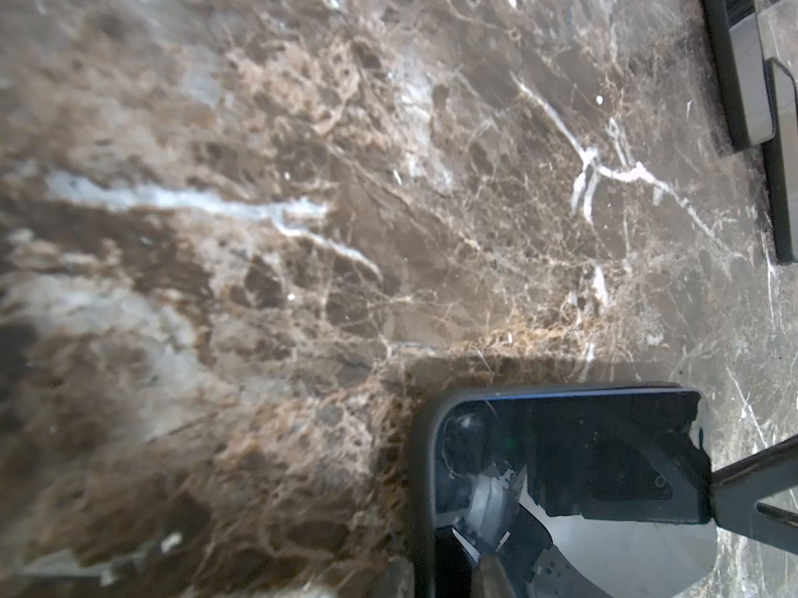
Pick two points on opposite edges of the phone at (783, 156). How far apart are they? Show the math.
Real size ≈ 14.9 cm
Opposite edges: (774, 60), (794, 261)
Size in the image = √((794 - 774)² + (261 - 60)²) = 202 px
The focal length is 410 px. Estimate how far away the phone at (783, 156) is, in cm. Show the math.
Distance = focal length · real size / size in the image = 410 · 14.9 / 202 = 30.2 cm
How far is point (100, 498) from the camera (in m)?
0.07
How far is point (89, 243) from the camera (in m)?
0.07
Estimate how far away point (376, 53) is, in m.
0.11
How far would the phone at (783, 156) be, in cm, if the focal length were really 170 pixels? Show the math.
Distance = focal length · real size / size in the image = 170 · 14.9 / 202 = 12.5 cm
